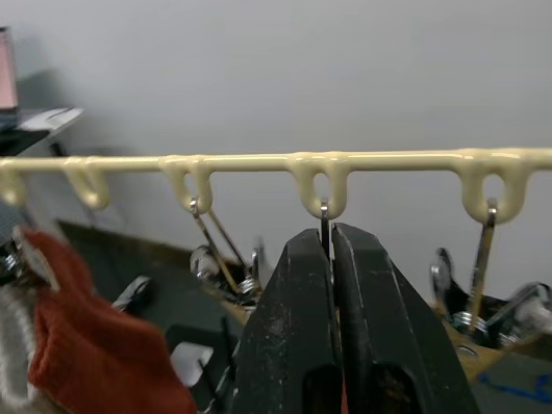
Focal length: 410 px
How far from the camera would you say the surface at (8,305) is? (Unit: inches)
~7.4 in
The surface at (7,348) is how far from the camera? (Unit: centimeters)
~18.5 cm
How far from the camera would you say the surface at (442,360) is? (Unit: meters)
~0.061 m
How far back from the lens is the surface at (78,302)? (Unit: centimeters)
~20.6 cm
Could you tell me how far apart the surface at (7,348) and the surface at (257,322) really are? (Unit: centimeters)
~17.0 cm
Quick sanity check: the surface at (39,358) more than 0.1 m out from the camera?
yes
